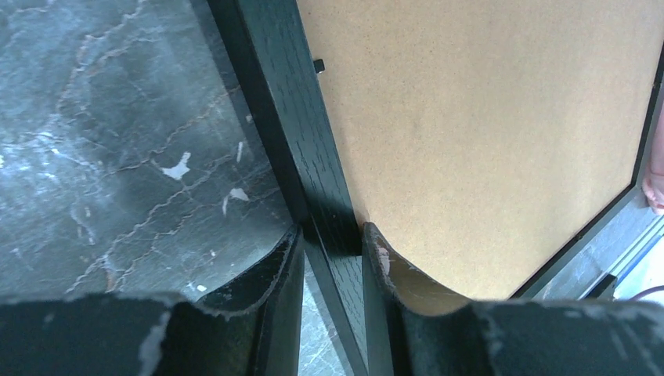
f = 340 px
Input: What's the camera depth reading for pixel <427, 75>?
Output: The depth is 14.4 centimetres.
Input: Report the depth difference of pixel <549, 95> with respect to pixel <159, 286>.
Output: 8.4 centimetres farther.
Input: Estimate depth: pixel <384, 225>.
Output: About 16.3 centimetres from the camera.
